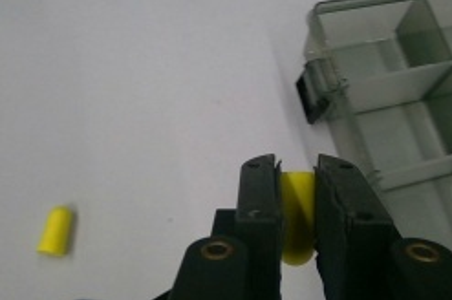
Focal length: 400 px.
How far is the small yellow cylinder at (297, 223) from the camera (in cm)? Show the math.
Real size ~ 2.2 cm
Endpoints: (297, 171), (297, 264)
Size in the image = 264 - 171 = 93 px
Depth = focal length * real size / size in the image = 400 * 2.2 / 93 = 9.5 cm
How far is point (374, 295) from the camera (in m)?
0.073
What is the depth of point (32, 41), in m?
0.243
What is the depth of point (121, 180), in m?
0.216
